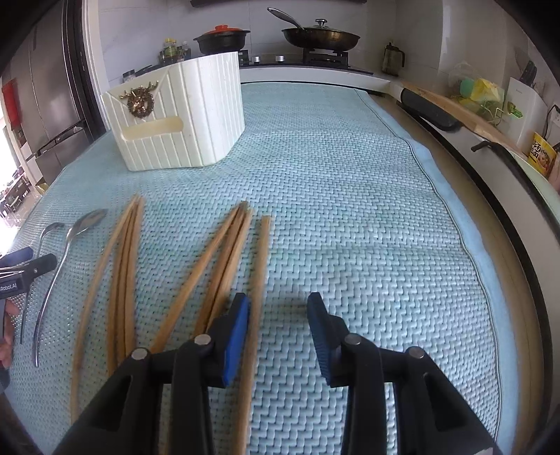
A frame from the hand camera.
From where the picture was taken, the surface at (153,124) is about 18.0 cm away.
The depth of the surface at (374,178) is 20.8 cm.
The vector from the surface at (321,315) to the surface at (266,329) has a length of 4.0 cm.
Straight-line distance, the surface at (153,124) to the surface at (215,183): 10.6 cm.
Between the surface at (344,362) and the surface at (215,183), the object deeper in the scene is the surface at (215,183).
